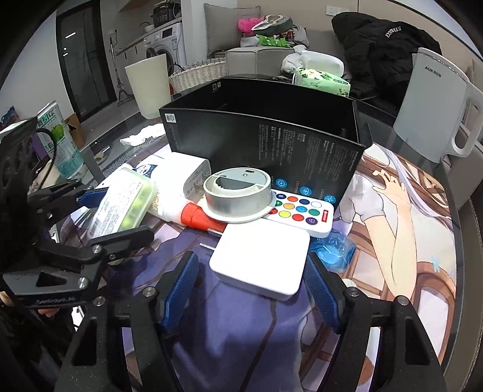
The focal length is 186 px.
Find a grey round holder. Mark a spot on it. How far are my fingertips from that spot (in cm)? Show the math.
Where the fingertips would meet: pixel (251, 260), depth: about 12.9 cm
Grey round holder: pixel (238, 193), depth: about 12.4 cm
Ahead = object depth - fingertip depth = 12.4 - 12.9 = -0.5 cm
Right of the fingertips: about -0.9 cm
Down from the fingertips: about -4.7 cm
Total distance = sqrt(ahead^2 + right^2 + down^2) = sqrt((-0.5)^2 + (-0.9)^2 + (-4.7)^2) = 4.8 cm
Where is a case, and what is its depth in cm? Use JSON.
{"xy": [123, 202], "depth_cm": 12.3}
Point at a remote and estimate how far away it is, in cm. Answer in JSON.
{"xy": [302, 214], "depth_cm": 13.0}
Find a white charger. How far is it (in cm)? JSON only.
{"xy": [193, 175], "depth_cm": 15.2}
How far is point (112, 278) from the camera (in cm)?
11.6
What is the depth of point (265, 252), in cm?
11.0
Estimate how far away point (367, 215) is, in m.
0.153
